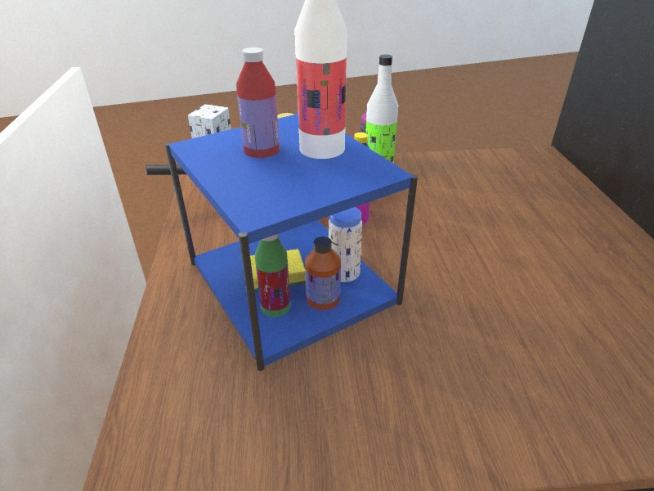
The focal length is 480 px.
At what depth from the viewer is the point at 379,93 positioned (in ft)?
3.721

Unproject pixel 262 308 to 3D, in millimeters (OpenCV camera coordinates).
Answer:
(-111, 109, 834)

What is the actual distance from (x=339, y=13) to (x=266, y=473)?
633mm

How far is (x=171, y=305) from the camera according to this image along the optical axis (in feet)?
2.895

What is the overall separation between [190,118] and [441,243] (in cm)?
64.1

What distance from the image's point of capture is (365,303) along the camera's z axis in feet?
2.821

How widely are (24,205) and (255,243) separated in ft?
1.417

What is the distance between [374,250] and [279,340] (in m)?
0.321

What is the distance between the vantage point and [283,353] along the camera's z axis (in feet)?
2.557

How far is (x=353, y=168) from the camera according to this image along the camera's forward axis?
0.748m

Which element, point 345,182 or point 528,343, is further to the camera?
point 528,343

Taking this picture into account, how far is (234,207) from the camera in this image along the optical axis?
660 millimetres

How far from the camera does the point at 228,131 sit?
34.00 inches

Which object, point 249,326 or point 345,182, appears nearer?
point 345,182

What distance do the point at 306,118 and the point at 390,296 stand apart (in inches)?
13.76

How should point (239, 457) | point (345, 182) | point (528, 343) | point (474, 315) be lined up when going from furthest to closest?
1. point (474, 315)
2. point (528, 343)
3. point (345, 182)
4. point (239, 457)

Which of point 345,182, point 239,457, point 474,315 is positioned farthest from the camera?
point 474,315

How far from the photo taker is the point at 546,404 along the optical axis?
0.712 metres

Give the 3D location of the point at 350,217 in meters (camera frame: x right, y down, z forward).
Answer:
(0.040, -0.049, 0.829)

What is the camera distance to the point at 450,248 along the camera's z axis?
1.017m

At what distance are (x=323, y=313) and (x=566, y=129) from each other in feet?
3.108

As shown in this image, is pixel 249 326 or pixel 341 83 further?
pixel 249 326

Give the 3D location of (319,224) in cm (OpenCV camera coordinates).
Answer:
(-1.7, -4.6, 105.9)
